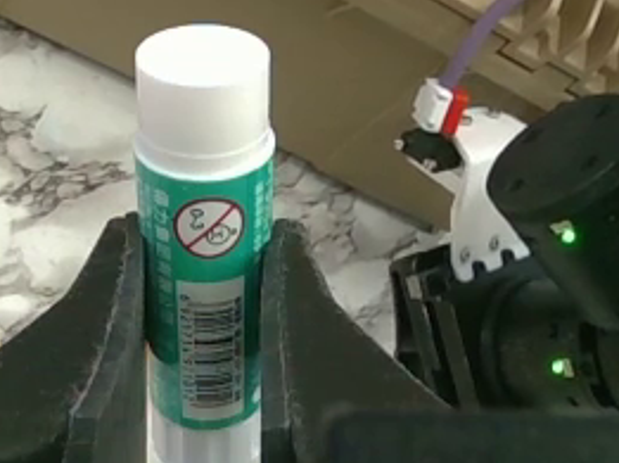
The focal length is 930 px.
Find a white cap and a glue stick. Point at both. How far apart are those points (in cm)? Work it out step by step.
White cap: pixel (205, 77), depth ≈ 11.6 cm
Glue stick: pixel (205, 148), depth ≈ 11.9 cm
Offset in the image plane ≈ 0.9 cm
Depth offset = 11.9 - 11.6 = 0.3 cm
Total distance = √(offset in the image plane² + depth offset²) = √(0.9² + 0.3²) = 0.9 cm
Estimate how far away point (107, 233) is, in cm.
13.7
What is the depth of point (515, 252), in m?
0.397
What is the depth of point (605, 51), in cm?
39.9
